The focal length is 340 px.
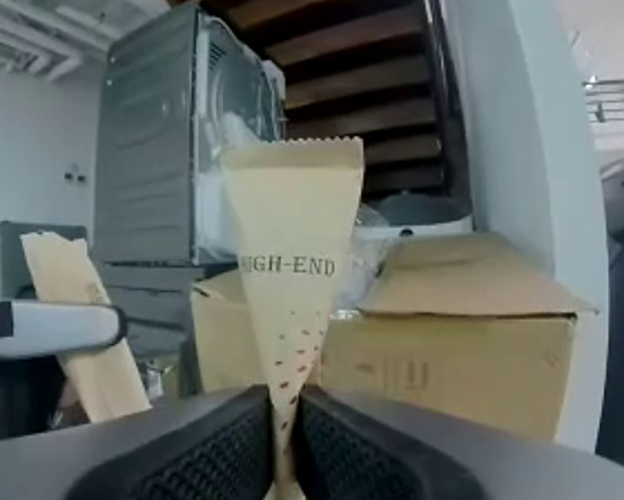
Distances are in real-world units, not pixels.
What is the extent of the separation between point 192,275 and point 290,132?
1.578m

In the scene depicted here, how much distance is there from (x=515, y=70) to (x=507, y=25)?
0.322ft

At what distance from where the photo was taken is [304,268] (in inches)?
4.19

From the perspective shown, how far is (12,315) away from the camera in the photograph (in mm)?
140

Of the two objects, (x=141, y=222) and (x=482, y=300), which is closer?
(x=482, y=300)

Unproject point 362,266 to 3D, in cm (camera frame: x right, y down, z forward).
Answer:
(7.9, 2.7, 53.1)

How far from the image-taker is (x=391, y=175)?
2337 millimetres

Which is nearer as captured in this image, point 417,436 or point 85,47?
point 417,436

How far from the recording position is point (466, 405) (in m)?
0.347

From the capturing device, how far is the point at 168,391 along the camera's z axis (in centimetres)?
50.9

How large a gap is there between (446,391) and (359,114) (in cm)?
191.8

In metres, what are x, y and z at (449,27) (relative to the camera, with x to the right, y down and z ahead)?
(0.807, -1.262, 1.630)

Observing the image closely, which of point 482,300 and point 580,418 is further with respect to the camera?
point 580,418

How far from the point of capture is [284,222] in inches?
4.26

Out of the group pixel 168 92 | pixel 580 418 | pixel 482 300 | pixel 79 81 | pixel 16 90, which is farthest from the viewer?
pixel 79 81

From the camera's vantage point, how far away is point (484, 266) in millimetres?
508

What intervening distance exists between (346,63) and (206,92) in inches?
45.18

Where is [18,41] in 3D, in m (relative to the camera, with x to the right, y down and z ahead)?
(-1.855, -1.276, 1.456)

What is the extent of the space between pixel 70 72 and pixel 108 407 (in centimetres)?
295.9

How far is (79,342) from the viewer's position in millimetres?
163

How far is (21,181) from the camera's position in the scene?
1792 mm

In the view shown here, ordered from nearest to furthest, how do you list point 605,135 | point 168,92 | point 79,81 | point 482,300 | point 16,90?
point 482,300 → point 168,92 → point 16,90 → point 79,81 → point 605,135

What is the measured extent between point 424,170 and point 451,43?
0.860 metres
